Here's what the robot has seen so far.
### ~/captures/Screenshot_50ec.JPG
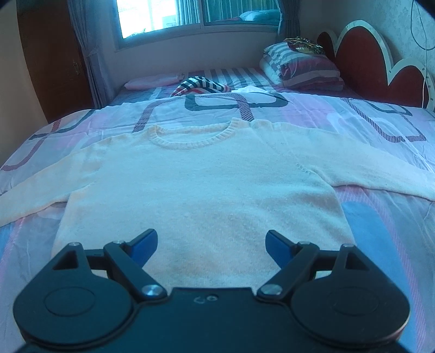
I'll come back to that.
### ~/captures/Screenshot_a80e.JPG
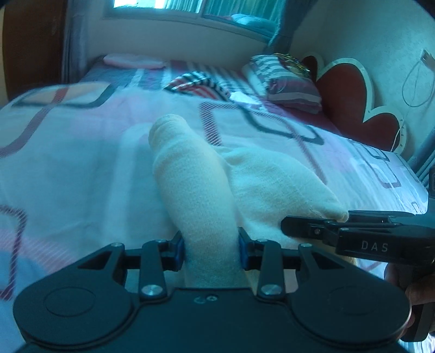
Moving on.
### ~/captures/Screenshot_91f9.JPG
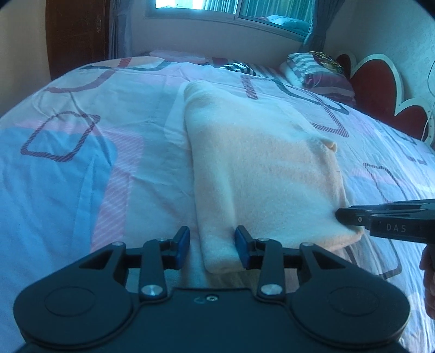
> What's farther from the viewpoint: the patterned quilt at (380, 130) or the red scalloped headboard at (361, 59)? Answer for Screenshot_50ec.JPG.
Between the patterned quilt at (380, 130) and the red scalloped headboard at (361, 59), the more distant from the lens is the red scalloped headboard.
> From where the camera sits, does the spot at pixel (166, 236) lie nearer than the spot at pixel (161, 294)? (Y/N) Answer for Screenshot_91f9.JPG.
N.
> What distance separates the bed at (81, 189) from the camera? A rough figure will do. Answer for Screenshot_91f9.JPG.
From the lens, the bed at (81, 189) is about 7 in away.
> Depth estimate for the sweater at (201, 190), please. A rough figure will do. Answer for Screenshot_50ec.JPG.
The picture puts the sweater at (201, 190) at a depth of 10 in.
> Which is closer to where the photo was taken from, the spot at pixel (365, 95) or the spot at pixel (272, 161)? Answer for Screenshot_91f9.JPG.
Of the spot at pixel (365, 95) and the spot at pixel (272, 161), the camera is closer to the spot at pixel (272, 161).
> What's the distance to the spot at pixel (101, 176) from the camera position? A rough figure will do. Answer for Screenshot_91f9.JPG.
From the lens, the spot at pixel (101, 176) is about 7 in away.
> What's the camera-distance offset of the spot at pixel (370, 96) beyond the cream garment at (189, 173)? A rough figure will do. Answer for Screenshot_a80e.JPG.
The extra depth of the spot at pixel (370, 96) over the cream garment at (189, 173) is 36 in.
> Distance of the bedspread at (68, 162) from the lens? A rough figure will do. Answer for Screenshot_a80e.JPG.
The bedspread at (68, 162) lies at roughly 9 in from the camera.
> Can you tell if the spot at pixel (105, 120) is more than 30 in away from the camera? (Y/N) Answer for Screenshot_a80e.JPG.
N.
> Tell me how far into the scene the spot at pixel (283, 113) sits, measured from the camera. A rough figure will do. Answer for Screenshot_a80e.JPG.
By my estimate, the spot at pixel (283, 113) is 50 in from the camera.
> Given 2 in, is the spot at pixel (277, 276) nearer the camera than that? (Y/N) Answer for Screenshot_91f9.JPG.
N.
